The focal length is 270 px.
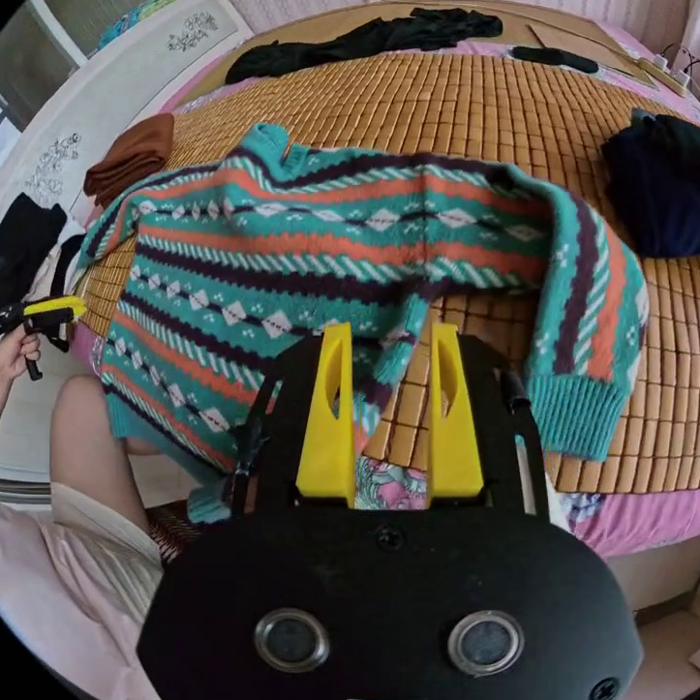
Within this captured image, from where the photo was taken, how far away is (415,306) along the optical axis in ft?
0.898

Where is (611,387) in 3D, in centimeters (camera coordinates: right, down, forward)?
(25.3, 4.5, 18.5)

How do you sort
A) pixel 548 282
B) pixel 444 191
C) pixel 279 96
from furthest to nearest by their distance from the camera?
pixel 279 96, pixel 444 191, pixel 548 282

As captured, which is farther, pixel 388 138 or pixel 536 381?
pixel 388 138

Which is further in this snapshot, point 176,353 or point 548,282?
point 176,353

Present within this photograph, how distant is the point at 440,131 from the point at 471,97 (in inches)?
5.89

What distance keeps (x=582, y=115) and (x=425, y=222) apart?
46.2 cm

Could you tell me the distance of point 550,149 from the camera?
0.897 feet

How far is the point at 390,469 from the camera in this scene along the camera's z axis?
10.71 inches

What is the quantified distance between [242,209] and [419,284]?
0.282m

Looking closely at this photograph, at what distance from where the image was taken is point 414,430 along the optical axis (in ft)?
0.892

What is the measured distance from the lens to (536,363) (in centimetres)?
21.3

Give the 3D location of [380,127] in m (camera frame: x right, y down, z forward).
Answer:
(0.041, -0.396, 0.380)

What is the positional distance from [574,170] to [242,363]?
55.3 cm

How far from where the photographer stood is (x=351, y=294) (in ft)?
1.000

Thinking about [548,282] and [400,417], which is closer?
[548,282]

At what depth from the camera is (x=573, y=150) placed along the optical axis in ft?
0.856

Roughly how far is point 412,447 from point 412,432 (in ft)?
0.054

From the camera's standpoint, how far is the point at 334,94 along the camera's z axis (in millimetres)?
457

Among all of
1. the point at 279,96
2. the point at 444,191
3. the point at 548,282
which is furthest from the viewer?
the point at 279,96

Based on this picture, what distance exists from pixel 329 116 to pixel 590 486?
74.0 centimetres

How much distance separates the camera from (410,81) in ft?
1.316

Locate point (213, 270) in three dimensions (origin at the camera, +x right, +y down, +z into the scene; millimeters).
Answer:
(-217, -118, 388)
